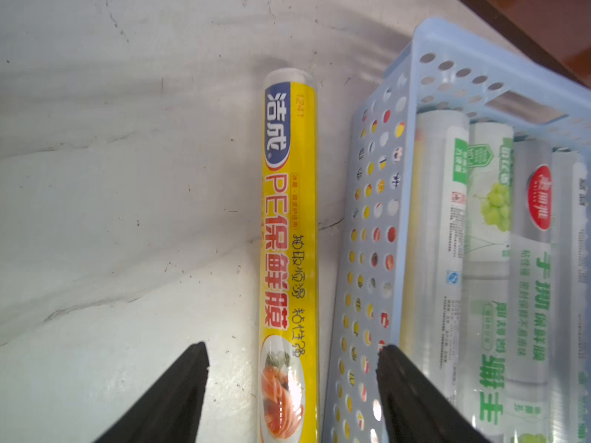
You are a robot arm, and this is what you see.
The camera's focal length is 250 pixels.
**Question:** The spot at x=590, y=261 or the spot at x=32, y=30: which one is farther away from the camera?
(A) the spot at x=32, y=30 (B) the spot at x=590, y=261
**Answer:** B

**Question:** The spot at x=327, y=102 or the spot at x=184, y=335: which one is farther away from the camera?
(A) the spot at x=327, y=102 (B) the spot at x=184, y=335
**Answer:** A

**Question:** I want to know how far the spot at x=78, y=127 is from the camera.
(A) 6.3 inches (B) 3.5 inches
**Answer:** A

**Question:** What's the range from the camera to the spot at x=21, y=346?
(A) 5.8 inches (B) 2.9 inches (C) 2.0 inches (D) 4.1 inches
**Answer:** A

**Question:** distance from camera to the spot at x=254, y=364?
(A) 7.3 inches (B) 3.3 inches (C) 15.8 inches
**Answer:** A

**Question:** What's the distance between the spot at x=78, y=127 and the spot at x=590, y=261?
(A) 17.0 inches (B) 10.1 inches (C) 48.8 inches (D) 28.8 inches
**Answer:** A

